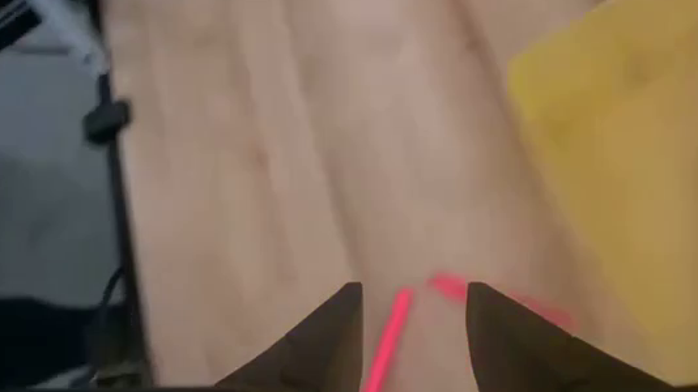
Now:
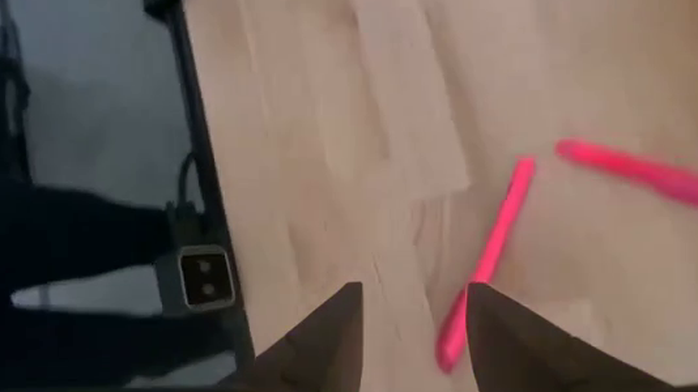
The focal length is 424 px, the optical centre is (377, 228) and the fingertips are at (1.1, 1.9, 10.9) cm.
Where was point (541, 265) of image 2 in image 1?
[419, 388]
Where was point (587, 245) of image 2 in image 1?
[455, 368]
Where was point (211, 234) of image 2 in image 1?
[131, 351]
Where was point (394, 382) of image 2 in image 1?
out of view
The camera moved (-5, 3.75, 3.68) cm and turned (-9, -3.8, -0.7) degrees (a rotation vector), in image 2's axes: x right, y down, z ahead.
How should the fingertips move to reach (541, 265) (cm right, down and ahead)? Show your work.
Match in image 1: (419, 388)
Lens distortion: small
Corrected for the turn = (419, 388) rotated by (9, 3.8, 0.7) degrees = (444, 317)
Shift in x = 444 - 541 = -97 px
Pixels from centre = 444 - 377 = 67 px
Depth = (focal length * move right - pixels from centre * move ahead) / shift = (424 * (-5) - 67 * 3.68) / (-97) = (-2120 - 246.56) / (-97) = -2366.56 / (-97) = 24.4 cm
Right of the camera = (x - centre x) * depth / focal length = (541 - 377) * 24.4 / 424 = 9.4 cm
Down from the camera = (y - centre y) * depth / focal length = (265 - 228) * 24.4 / 424 = 2.1 cm
Offset = (right, down, depth) - fingertips = (9.4, 2.1, 24.4) - (1.1, 1.9, 10.9) = (8.3, 0.2, 13.5) cm
If I closed now, would that point be between the fingertips? no
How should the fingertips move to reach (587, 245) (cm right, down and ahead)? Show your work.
Match in image 1: (455, 368)
Lens distortion: small
Corrected for the turn = (455, 368) rotated by (9, 3.8, 0.7) degrees = (480, 300)
Shift in x = 480 - 587 = -107 px
Pixels from centre = 480 - 377 = 103 px
Depth = (focal length * move right - pixels from centre * move ahead) / shift = (424 * (-5) - 103 * 3.68) / (-107) = (-2120 - 379.04) / (-107) = -2499.04 / (-107) = 23.4 cm
Right of the camera = (x - centre x) * depth / focal length = (587 - 377) * 23.4 / 424 = 11.6 cm
Down from the camera = (y - centre y) * depth / focal length = (245 - 228) * 23.4 / 424 = 0.9 cm
Offset = (right, down, depth) - fingertips = (11.6, 0.9, 23.4) - (1.1, 1.9, 10.9) = (10.5, -1.0, 12.5) cm
If I closed now, would that point be between the fingertips? no
